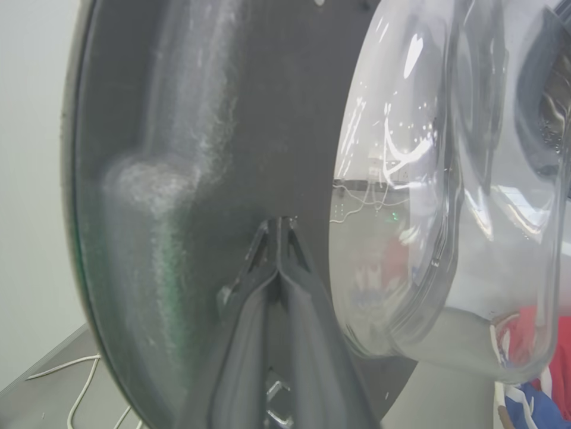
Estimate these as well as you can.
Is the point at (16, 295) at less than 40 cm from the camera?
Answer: No
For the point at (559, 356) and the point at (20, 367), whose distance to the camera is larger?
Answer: point at (20, 367)
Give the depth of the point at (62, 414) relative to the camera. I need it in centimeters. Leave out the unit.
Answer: 70.9
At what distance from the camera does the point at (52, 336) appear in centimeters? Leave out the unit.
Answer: 80.2
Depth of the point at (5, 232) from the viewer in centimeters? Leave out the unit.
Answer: 60.8
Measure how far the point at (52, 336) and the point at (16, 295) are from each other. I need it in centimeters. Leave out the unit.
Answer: 19.0
